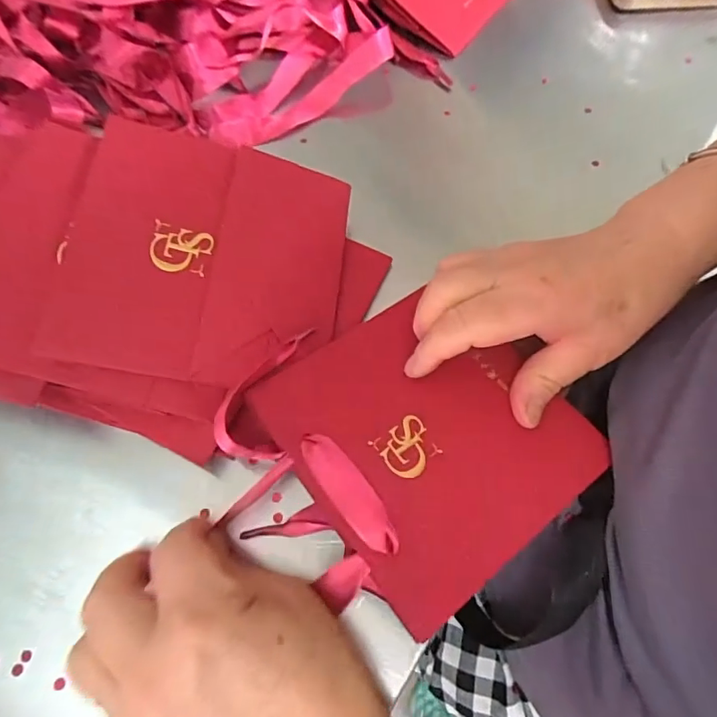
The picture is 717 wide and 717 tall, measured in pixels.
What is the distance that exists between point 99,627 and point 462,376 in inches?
7.89

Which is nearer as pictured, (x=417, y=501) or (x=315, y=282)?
(x=417, y=501)

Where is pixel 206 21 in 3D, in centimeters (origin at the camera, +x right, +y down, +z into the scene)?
(-11.9, -26.5, 38.3)

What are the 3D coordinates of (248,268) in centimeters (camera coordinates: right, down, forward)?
(-6.2, -5.0, 27.3)

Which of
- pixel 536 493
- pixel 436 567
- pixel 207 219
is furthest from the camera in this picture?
pixel 207 219

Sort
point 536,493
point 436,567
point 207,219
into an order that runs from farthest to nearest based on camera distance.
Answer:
point 207,219, point 536,493, point 436,567

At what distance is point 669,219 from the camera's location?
0.776ft

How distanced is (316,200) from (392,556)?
0.675ft

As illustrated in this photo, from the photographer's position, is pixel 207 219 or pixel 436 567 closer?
pixel 436 567

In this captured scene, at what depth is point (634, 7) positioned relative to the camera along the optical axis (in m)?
0.400

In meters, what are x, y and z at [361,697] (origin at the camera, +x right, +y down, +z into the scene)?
(0.001, 0.126, 0.182)

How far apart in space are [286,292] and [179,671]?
18.2 cm

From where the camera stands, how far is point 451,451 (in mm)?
252

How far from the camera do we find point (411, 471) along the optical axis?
0.244m

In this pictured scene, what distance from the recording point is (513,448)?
0.834ft

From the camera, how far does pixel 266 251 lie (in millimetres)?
280

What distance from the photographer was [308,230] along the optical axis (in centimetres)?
29.3

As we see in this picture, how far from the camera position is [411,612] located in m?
0.216

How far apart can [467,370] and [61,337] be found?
0.208 m

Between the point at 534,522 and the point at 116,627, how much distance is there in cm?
18.4

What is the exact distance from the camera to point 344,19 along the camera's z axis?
385mm

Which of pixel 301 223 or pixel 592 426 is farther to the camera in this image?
pixel 301 223

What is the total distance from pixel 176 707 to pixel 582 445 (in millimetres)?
213
